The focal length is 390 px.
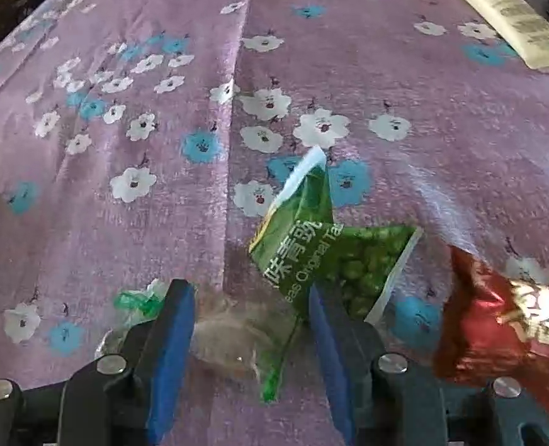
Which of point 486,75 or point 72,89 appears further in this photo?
point 72,89

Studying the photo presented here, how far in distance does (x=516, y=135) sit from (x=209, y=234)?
15.7 cm

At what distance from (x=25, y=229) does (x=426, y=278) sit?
208 millimetres

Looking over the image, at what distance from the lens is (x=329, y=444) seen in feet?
0.377

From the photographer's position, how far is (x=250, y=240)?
160 millimetres

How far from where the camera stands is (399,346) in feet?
0.422

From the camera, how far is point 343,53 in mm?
217

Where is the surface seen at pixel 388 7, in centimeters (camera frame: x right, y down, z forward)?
(8.7, -15.6, 24.4)

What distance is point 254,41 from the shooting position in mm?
240

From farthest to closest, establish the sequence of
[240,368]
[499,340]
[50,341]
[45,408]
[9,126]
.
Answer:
[9,126]
[50,341]
[240,368]
[499,340]
[45,408]

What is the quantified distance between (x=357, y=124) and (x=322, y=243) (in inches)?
3.34

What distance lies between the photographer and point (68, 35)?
333mm

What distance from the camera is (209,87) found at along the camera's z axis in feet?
0.721

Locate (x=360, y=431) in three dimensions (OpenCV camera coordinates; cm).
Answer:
(1.7, 4.2, 6.8)

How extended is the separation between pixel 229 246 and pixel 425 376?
0.102m

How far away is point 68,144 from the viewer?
22.2 centimetres

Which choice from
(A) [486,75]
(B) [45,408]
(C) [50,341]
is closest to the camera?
(B) [45,408]

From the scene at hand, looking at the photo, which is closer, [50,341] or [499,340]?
[499,340]

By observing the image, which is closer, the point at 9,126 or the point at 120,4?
the point at 9,126

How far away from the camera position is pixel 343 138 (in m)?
0.181

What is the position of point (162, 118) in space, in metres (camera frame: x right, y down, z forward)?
(-0.066, -0.061, 0.214)

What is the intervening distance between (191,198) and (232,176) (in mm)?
22

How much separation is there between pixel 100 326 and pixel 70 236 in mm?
58
